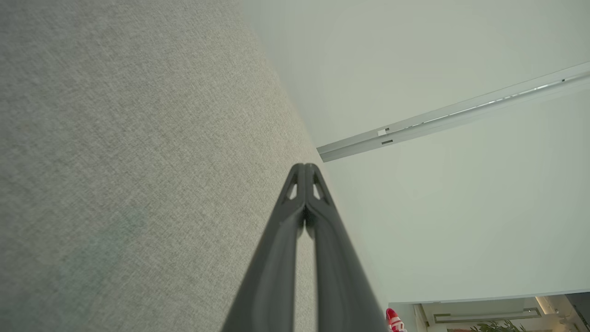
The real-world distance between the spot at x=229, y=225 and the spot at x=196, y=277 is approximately 0.05m.
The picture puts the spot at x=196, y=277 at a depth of 0.15m.
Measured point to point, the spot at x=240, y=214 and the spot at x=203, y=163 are 0.06m apart.
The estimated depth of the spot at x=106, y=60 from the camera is 0.14m.
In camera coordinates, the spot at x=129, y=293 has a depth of 0.12m.
